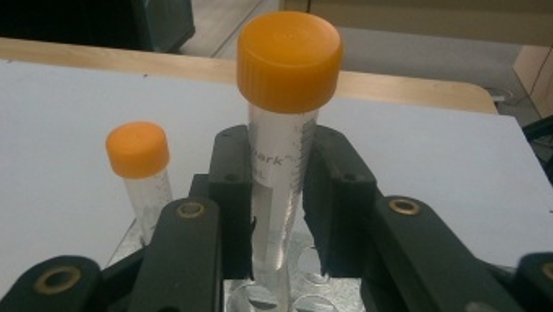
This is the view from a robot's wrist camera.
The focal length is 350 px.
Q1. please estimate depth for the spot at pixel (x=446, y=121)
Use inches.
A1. 14.0 inches

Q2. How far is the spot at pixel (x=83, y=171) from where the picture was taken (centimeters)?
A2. 28.9 centimeters

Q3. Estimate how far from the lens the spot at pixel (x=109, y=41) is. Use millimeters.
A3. 1394 millimeters

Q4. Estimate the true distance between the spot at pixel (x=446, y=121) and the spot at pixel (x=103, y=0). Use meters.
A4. 1.381 meters

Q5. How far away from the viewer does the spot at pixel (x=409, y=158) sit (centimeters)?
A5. 31.4 centimeters

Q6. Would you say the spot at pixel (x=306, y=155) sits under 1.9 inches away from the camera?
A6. no

